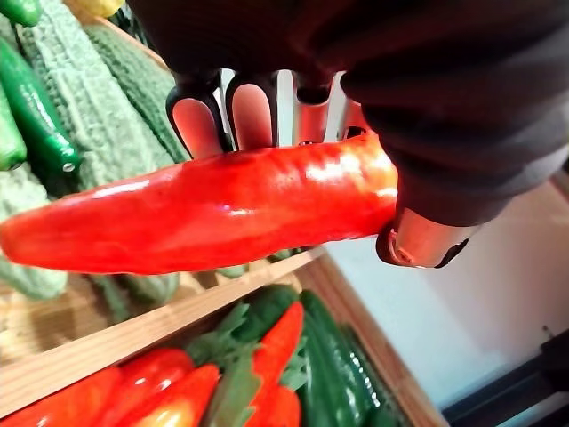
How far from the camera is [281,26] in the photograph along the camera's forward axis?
64mm

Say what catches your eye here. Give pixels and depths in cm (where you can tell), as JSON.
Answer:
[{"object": "red pepper", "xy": [204, 219], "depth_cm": 9.4}, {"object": "wooden divider", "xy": [133, 334]}]

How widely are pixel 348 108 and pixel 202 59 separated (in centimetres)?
6.8

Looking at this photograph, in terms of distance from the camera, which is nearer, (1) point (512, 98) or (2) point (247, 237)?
(1) point (512, 98)

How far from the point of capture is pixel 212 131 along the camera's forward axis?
0.11 m

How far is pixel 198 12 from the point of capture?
0.07 meters

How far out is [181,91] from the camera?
3.95 inches

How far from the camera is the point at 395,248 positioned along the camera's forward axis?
0.338 ft

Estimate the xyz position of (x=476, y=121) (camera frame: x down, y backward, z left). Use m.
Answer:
(-0.019, -0.051, -0.035)

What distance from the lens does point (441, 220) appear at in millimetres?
76

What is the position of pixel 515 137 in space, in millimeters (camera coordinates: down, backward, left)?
(-16, -52, -43)

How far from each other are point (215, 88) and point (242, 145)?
0.082 feet

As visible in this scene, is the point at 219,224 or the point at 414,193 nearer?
the point at 414,193

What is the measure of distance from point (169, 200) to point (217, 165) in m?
0.02

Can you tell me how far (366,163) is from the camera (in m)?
0.11

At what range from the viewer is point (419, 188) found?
71 millimetres

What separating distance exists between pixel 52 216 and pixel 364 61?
102mm
